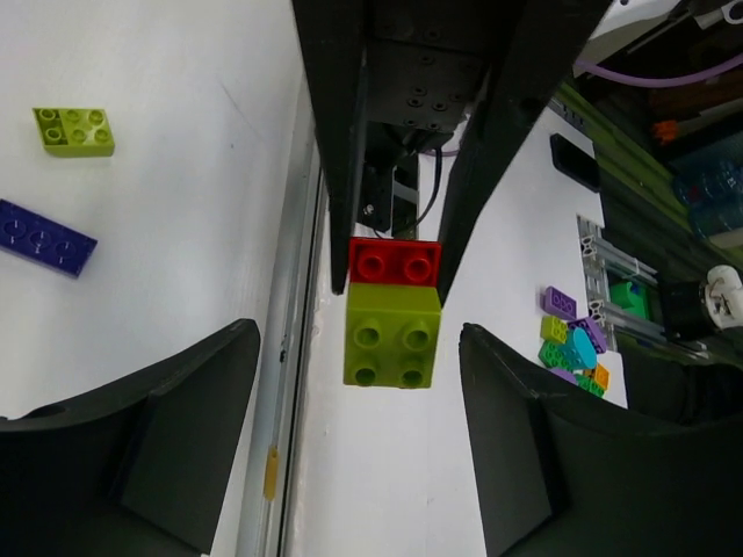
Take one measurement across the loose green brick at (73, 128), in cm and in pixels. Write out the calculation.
Actual span ≈ 3.7 cm
Edge pixels: (73, 108), (73, 157)
Span in pixels = 157 − 108 = 49 px
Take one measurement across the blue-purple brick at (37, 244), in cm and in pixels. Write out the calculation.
Actual span ≈ 3.1 cm
Edge pixels: (31, 260), (49, 220)
Span in pixels = √((49 − 31)² + (260 − 220)²) = 44 px
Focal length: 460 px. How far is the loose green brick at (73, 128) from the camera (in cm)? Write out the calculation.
Distance = focal length × actual span / span in pixels = 460 × 3.7 / 49 = 34.7 cm
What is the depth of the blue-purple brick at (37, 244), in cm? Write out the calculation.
Distance = focal length × actual span / span in pixels = 460 × 3.1 / 44 = 32.4 cm
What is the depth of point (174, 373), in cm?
9.8
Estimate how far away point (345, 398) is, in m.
0.433
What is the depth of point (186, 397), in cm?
9.6
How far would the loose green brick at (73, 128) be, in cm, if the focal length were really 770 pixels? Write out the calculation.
Distance = focal length × actual span / span in pixels = 770 × 3.7 / 49 = 58.1 cm
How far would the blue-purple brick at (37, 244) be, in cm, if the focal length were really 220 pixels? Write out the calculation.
Distance = focal length × actual span / span in pixels = 220 × 3.1 / 44 = 15.5 cm
